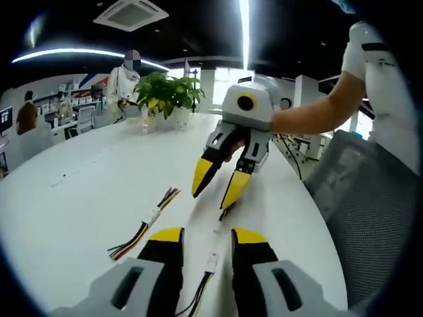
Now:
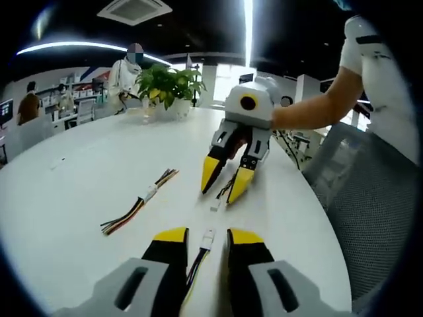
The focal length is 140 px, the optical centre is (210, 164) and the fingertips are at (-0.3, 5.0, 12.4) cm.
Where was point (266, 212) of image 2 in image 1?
[265, 221]
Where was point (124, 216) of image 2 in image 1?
[130, 241]
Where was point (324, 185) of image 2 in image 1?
[325, 196]
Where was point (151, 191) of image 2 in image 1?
[154, 215]
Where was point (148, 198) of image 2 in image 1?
[152, 222]
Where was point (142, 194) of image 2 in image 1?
[146, 219]
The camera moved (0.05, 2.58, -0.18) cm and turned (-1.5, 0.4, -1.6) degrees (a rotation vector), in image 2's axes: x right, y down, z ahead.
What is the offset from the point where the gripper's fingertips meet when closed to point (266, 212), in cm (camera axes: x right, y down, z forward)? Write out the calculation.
In image 1: (265, 221)
Lens distortion: too large to triangulate
Depth by eye ≈ 17.0 cm
Right of the camera ≈ 7.7 cm
Down from the camera ≈ 6.5 cm
From the fingertips = (right, down, depth) − fingertips = (7.7, 6.5, 17.0) − (-0.3, 5.0, 12.4) = (8.0, 1.5, 4.6) cm
Between the fingers? no
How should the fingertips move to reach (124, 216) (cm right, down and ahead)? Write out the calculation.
In image 1: (130, 241)
Lens distortion: too large to triangulate
Depth by eye ≈ 13.1 cm
Right of the camera ≈ -9.8 cm
Down from the camera ≈ 6.0 cm
From the fingertips = (right, down, depth) − fingertips = (-9.8, 6.0, 13.1) − (-0.3, 5.0, 12.4) = (-9.5, 1.0, 0.7) cm
Between the fingers? no
